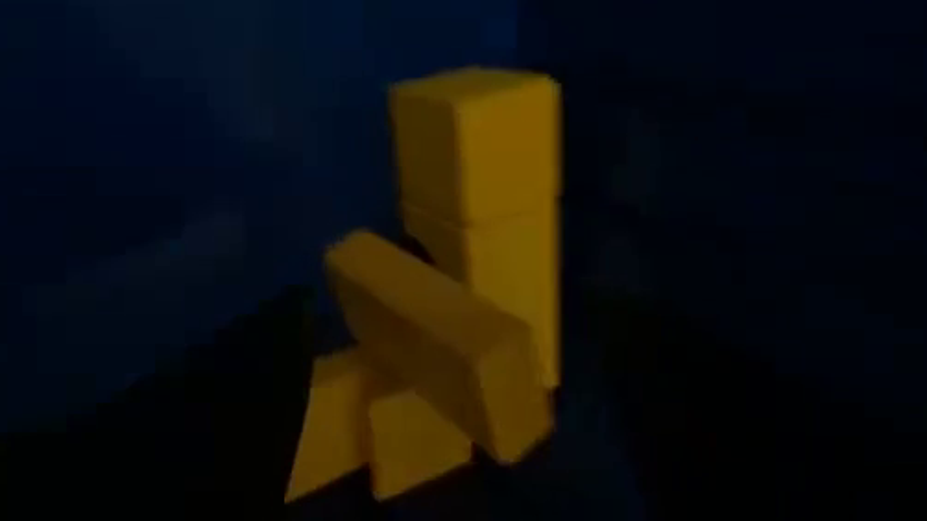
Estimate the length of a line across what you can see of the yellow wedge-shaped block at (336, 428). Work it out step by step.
Real size ≈ 3.3 cm
Endpoints: (324, 485), (354, 349)
Size in pixels = √((354 − 324)² + (485 − 349)²) = 139 px
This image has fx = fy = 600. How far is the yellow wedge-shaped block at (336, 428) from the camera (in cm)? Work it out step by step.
Distance = focal length × real size / size in pixels = 600 × 3.3 / 139 = 14.2 cm
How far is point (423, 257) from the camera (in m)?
0.152
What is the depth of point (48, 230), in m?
0.115
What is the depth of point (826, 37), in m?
0.115
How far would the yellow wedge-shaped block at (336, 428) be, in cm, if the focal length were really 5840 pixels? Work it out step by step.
Distance = focal length × real size / size in pixels = 5840 × 3.3 / 139 = 138.6 cm
